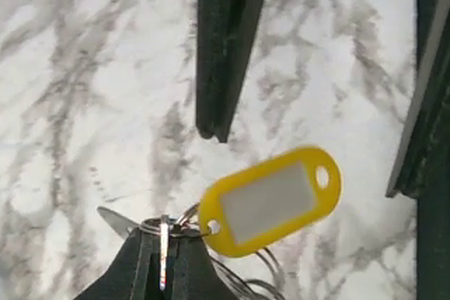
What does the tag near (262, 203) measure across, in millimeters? Approximately 21 millimeters.
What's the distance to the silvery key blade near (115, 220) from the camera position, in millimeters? Approximately 454 millimeters.
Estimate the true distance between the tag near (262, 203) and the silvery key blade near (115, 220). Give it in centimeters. Approximately 31.6 centimeters.
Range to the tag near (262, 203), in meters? Approximately 0.151 meters.
